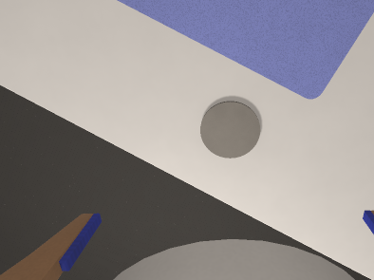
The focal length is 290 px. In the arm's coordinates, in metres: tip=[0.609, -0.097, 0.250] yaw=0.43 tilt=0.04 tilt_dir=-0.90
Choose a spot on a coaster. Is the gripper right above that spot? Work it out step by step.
Coaster: at (230, 129)
Going straight down, the gripper lands at: (227, 76)
Gap right in the picture ≈ 0.002 m
Gap up in the picture ≈ -0.072 m
Picture right, in the arm's axes = (cos(yaw), sin(yaw)) = (cos(0.43), sin(0.43)) = (0.909, 0.417)
Picture up, in the arm's axes = (-sin(yaw), cos(yaw)) = (-0.417, 0.909)
Move = gap right * picture right + gap up * picture up = 0.002 * (0.909, 0.417) + (-0.072) * (-0.417, 0.909) = (0.032, -0.065) m
Goal = tip + move = (0.609, -0.097) + (0.032, -0.065) = (0.641, -0.162) m
Length of the move = sqrt(0.032^2 + (-0.065)^2) = 0.072 m
Lined up (within 0.02 m)? 0.072 >= 0.02, so no
